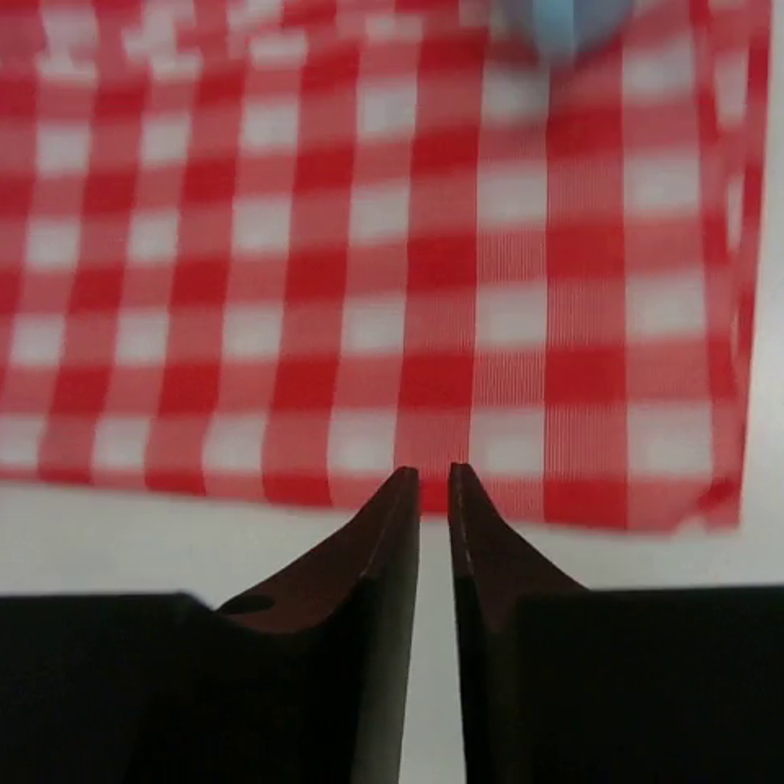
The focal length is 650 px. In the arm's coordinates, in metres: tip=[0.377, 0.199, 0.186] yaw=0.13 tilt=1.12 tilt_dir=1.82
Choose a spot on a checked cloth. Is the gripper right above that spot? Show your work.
Checked cloth: pixel (278, 252)
Where the gripper would land: (518, 511)
Gap right in the picture ≈ -0.113 m
Gap up in the picture ≈ 0.127 m
Picture right, in the arm's axes = (cos(yaw), sin(yaw)) = (cos(0.13), sin(0.13)) = (0.992, 0.130)
Picture up, in the arm's axes = (-sin(yaw), cos(yaw)) = (-0.130, 0.992)
Move = gap right × picture right + gap up × picture up = -0.113 × (0.992, 0.130) + 0.127 × (-0.130, 0.992) = (-0.129, 0.111) m
Goal = tip + move = (0.377, 0.199) + (-0.129, 0.111) = (0.248, 0.310) m
Length of the move = √((-0.129)² + 0.111²) = 0.170 m
Lined up (within 0.02 m)? 0.170 ≥ 0.02, so no
